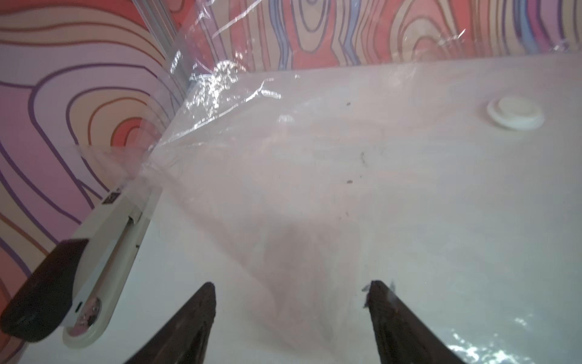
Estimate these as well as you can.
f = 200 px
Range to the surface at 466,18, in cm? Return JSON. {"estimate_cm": 32.7}
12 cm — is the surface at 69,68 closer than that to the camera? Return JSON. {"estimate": false}
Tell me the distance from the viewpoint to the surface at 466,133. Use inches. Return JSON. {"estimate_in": 9.7}
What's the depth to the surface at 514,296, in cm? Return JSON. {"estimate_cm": 15.3}
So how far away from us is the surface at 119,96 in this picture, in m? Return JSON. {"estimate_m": 0.317}
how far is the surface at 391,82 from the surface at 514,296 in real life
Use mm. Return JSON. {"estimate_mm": 283}
